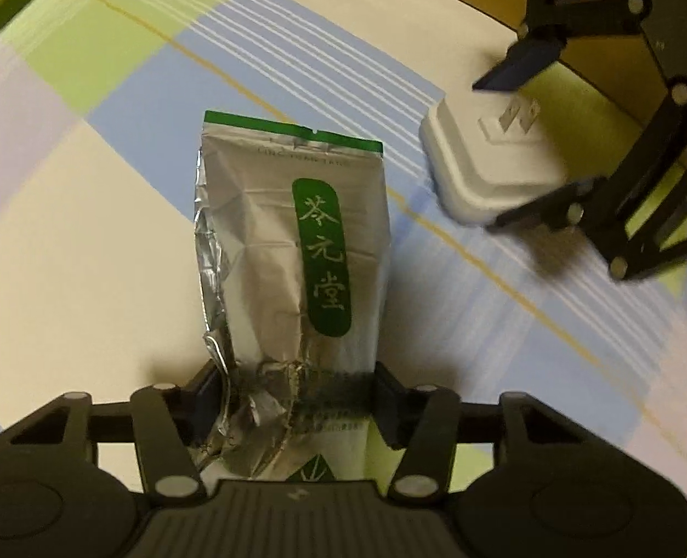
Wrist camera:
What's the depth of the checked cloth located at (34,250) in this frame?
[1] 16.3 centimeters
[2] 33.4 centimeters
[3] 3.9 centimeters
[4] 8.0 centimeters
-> [1] 16.3 centimeters
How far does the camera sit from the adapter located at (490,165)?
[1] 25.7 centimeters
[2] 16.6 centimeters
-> [2] 16.6 centimeters
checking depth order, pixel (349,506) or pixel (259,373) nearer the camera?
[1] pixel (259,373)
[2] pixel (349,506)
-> [2] pixel (349,506)
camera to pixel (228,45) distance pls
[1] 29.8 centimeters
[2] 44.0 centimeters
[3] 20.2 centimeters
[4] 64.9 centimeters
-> [3] 20.2 centimeters
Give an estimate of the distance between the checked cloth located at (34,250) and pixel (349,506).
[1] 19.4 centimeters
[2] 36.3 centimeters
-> [1] 19.4 centimeters
